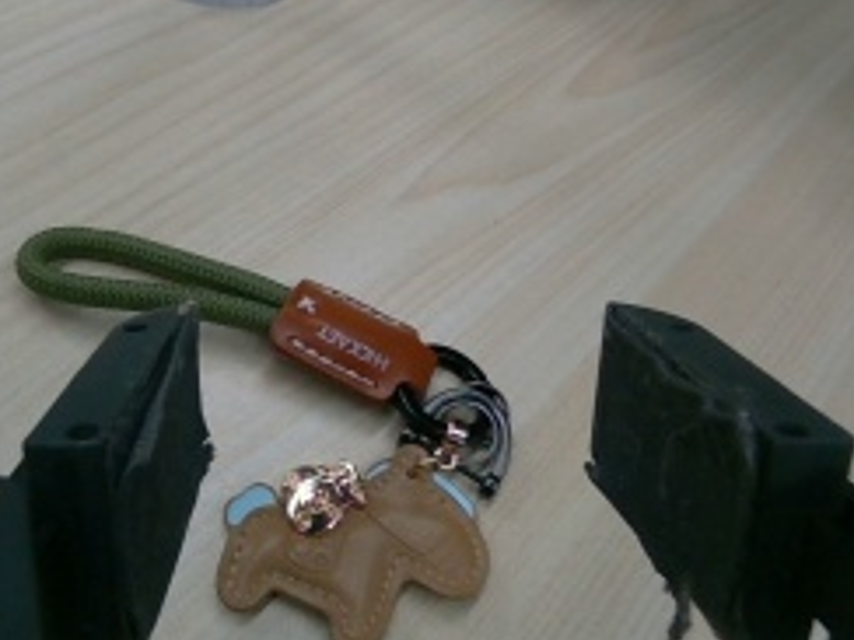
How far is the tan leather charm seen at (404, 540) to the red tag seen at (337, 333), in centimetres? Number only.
4.9
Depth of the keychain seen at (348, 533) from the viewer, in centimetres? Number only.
16.2
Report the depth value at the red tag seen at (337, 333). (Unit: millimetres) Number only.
179
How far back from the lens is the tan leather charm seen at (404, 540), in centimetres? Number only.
16.2
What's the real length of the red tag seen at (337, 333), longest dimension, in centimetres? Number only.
3.9
